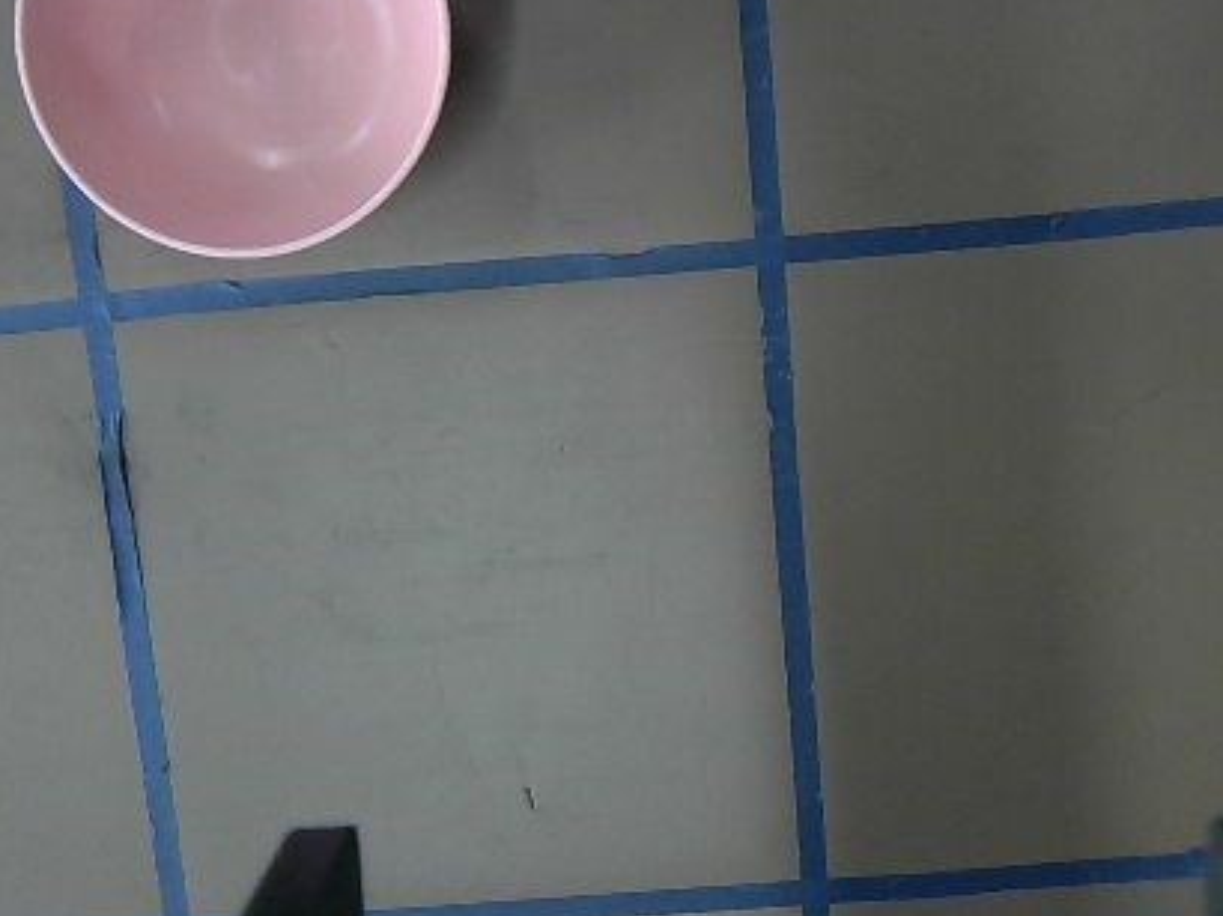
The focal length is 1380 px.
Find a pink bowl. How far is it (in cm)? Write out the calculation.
Pixel: (231, 4)
Opposite edges: (16, 34), (445, 34)
Size in the image = 445 - 16 = 429 px
True size ~ 13.3 cm
Depth = focal length * true size / size in the image = 1380 * 13.3 / 429 = 42.8 cm
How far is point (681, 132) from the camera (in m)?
0.479
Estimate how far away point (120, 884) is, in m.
0.521
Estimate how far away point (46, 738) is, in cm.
51.4
